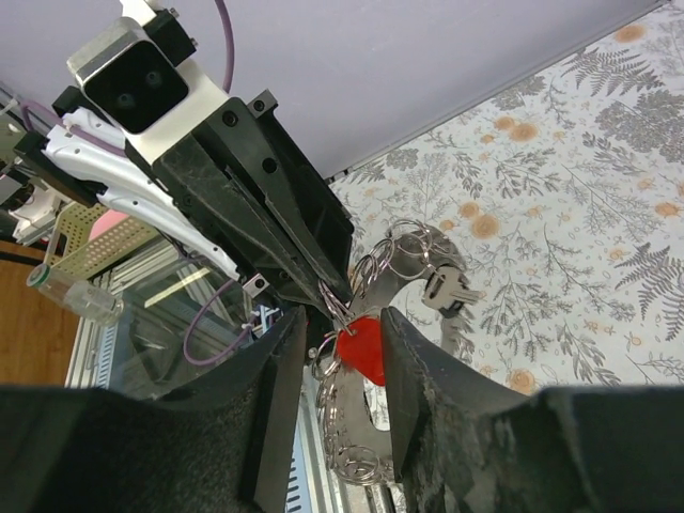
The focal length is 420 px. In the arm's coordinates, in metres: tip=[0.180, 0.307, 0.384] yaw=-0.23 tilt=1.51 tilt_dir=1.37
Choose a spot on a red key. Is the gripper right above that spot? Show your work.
Red key: pixel (359, 350)
Going straight down, the gripper lands at: (506, 476)
Error right in the image ≈ -0.008 m
Error up in the image ≈ 0.001 m
Image right, in the arm's axes = (cos(yaw), sin(yaw)) = (cos(-0.23), sin(-0.23)) = (0.974, -0.228)
Image up, in the arm's axes = (-sin(yaw), cos(yaw)) = (0.228, 0.974)
Move = error right × image right + error up × image up = -0.008 × (0.974, -0.228) + 0.001 × (0.228, 0.974) = (-0.008, 0.003) m
New position = tip + move = (0.180, 0.307) + (-0.008, 0.003) = (0.172, 0.310) m
Distance to move = √((-0.008)² + 0.003²) = 0.009 m
Lined up (within 0.02 m)? 0.009 < 0.02, so yes
